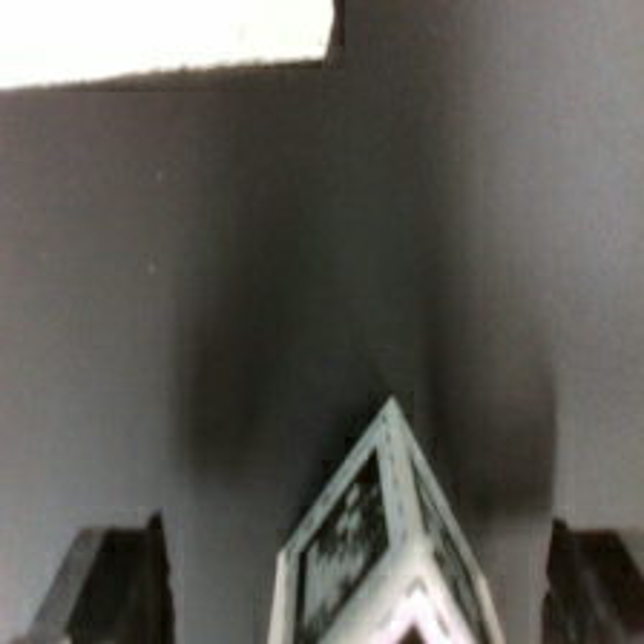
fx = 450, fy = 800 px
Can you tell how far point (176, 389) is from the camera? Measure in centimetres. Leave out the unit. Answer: 8.9
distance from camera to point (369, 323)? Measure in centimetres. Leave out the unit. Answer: 8.7
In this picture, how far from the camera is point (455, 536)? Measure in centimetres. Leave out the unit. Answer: 8.8
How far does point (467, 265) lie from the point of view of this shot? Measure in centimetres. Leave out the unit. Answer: 8.5
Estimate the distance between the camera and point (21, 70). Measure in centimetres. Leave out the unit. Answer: 8.1
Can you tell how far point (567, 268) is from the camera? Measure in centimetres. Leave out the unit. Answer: 8.5
